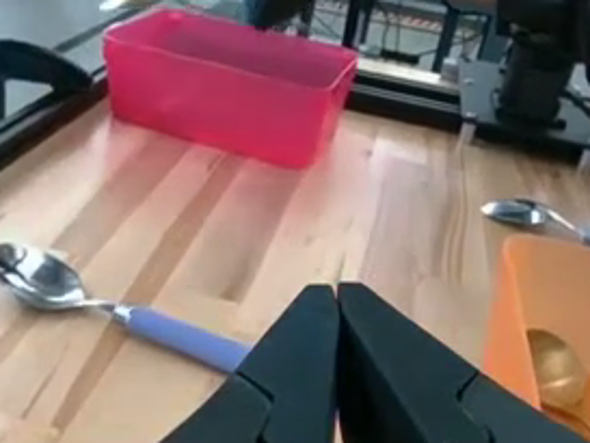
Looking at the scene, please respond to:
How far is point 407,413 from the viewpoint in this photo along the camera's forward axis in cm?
6.8

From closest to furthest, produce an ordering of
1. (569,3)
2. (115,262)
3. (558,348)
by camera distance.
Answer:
(558,348) < (115,262) < (569,3)

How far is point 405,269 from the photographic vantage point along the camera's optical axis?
0.432 m

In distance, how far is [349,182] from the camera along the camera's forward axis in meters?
0.524

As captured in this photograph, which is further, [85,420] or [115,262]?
[115,262]

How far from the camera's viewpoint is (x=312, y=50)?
1.957ft

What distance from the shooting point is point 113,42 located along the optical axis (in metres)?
0.524

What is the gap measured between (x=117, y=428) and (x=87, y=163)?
246mm

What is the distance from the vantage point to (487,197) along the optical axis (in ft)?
1.770

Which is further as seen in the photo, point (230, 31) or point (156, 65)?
point (230, 31)

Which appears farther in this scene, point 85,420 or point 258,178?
point 258,178

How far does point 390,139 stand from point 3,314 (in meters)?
0.374

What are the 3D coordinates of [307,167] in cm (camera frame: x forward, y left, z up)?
(53.3, -0.9, 4.1)

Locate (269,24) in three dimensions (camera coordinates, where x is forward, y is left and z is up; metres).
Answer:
(0.489, 0.019, 0.139)

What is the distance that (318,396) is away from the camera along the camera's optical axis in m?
0.070

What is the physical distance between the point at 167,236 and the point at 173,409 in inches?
5.51

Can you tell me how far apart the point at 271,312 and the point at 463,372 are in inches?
11.75

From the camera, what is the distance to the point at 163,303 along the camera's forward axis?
36.3cm

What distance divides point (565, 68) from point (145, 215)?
397 mm

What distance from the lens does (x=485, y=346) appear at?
0.369m

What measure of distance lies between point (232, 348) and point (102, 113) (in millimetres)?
300

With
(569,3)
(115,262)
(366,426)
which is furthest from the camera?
(569,3)

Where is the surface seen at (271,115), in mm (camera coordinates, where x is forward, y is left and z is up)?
(514, 18, 78)
